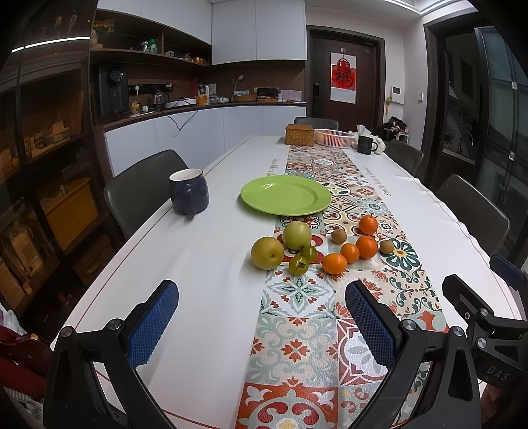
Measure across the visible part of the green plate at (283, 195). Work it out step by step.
Actual size ≈ 21.6 cm
Edges: (240, 193), (331, 197)
Size in pixels = √((331 − 240)² + (197 − 193)²) = 91 px
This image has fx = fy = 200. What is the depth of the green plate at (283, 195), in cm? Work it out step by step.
Depth = focal length × actual size ÷ size in pixels = 200 × 21.6 ÷ 91 = 47.5 cm
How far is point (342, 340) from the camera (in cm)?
19.9
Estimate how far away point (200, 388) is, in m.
0.15
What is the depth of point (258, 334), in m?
0.21
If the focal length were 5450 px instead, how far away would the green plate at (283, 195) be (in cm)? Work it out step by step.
Depth = focal length × actual size ÷ size in pixels = 5450 × 21.6 ÷ 91 = 1293.6 cm
